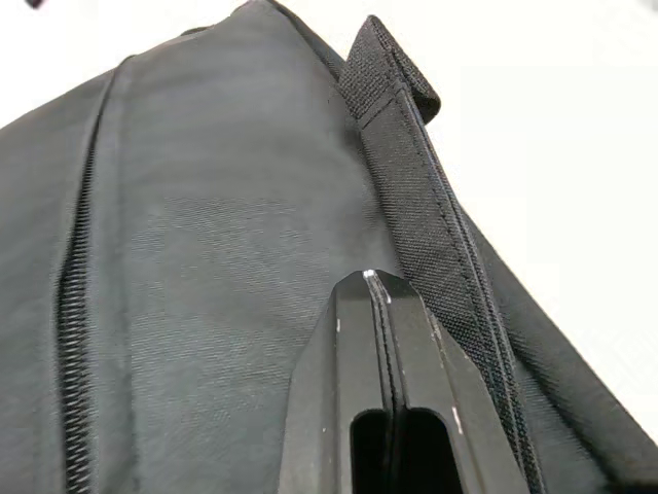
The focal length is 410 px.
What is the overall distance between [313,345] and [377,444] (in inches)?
0.74

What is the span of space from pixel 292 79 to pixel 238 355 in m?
0.099

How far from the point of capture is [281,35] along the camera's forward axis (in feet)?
0.536

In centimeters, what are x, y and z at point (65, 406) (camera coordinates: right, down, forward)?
(-5.6, 3.4, 8.5)

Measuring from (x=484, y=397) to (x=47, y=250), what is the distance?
12.0 cm

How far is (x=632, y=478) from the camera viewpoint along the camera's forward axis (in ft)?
0.251

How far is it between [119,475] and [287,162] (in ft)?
0.291

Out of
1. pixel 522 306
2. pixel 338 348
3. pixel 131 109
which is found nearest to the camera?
pixel 338 348

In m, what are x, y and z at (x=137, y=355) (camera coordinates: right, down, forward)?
(-0.043, 0.025, 0.092)

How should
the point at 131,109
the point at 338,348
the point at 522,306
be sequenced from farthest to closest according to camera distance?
the point at 131,109 → the point at 522,306 → the point at 338,348

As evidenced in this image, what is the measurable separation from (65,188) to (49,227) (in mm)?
18

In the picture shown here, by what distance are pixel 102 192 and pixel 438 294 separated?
0.345ft

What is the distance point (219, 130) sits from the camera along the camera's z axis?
0.135m

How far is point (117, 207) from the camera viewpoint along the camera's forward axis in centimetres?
12.1

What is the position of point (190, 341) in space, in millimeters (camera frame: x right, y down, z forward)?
(-32, 22, 94)

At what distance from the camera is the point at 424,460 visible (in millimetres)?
61

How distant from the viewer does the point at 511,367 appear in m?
0.078

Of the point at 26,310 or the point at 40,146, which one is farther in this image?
the point at 40,146

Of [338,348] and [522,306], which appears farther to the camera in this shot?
[522,306]

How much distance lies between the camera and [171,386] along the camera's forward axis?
0.088 metres

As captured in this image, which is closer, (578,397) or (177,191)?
(578,397)

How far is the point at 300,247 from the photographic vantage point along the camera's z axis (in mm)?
109

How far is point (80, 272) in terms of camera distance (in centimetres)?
10.8
